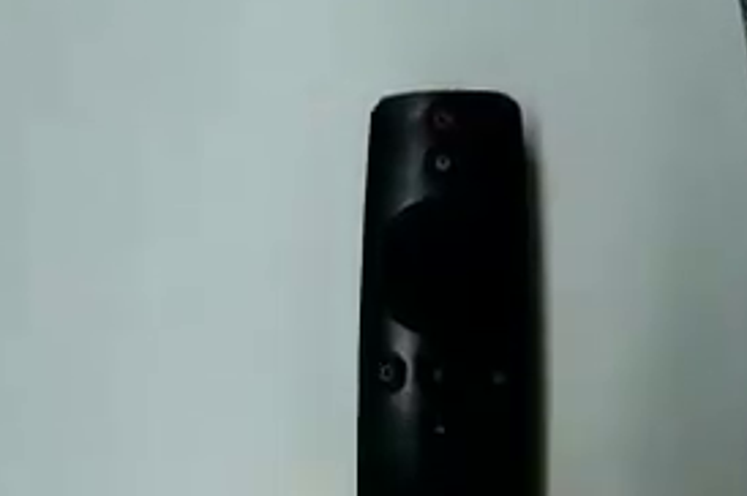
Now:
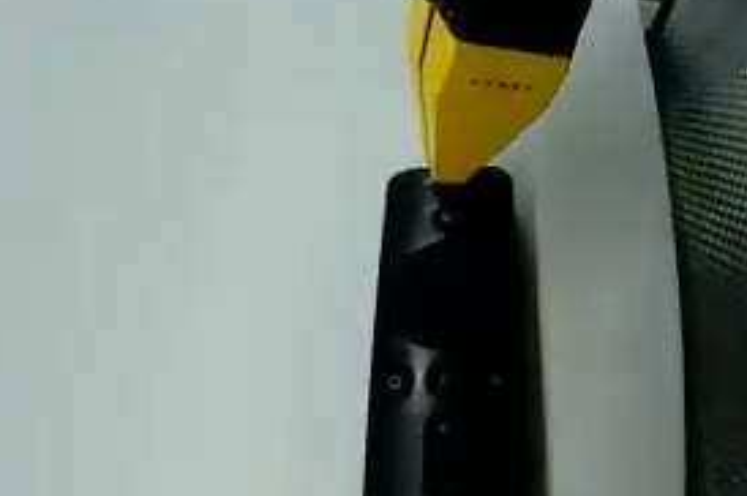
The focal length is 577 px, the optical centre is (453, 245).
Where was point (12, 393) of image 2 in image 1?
[36, 380]
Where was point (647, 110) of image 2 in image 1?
[724, 3]
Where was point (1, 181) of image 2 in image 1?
out of view
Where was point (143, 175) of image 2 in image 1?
[139, 102]
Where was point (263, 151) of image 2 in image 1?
[277, 60]
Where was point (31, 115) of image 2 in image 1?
[5, 39]
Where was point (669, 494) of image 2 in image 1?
[736, 462]
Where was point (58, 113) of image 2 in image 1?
[34, 32]
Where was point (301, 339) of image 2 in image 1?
[347, 300]
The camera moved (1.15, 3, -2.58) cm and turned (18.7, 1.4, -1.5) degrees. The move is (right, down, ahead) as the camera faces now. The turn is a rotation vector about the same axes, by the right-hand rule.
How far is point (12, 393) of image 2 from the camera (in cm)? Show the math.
Match in image 1: (36, 380)
Lens distortion: too large to triangulate
Depth by eye: about 13.6 cm
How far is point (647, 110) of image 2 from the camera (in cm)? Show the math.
Match in image 1: (724, 3)
Lens distortion: too large to triangulate
Depth by eye: about 19.9 cm
